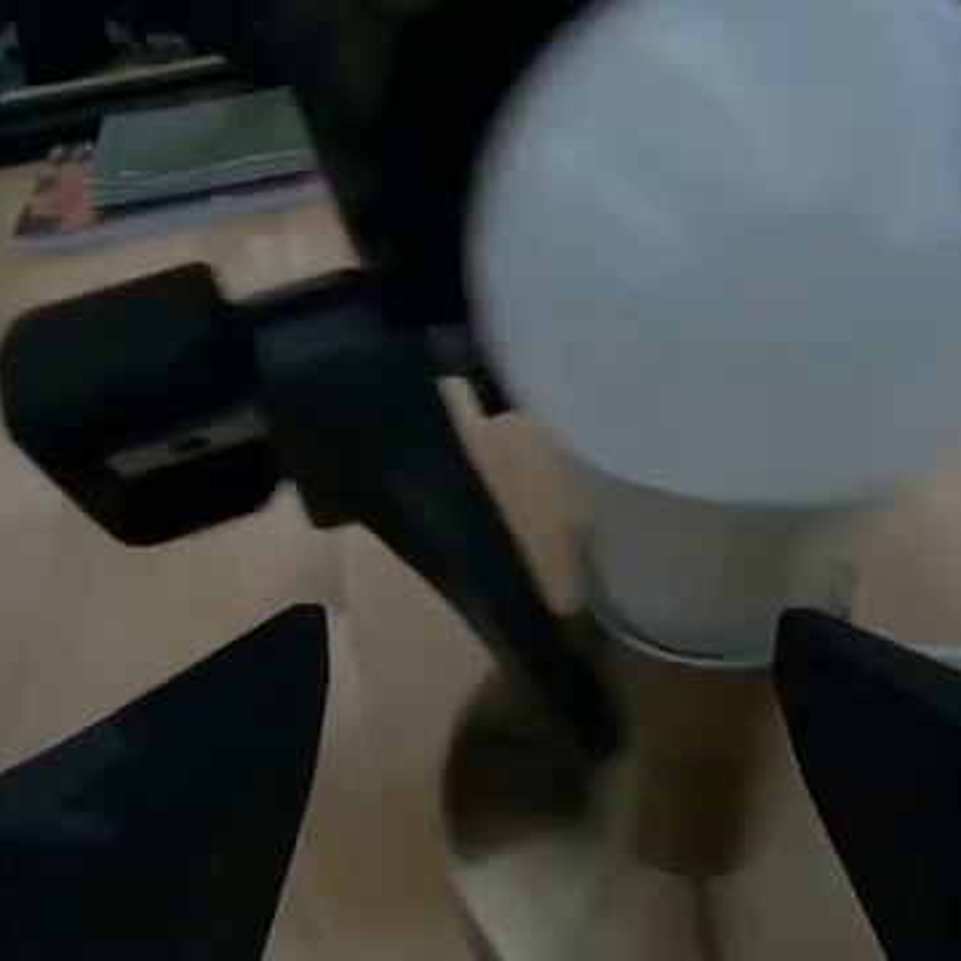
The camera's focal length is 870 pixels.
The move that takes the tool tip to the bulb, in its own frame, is 1.7 centimeters to the right, 4.9 centimeters up and 1.0 centimeters back.
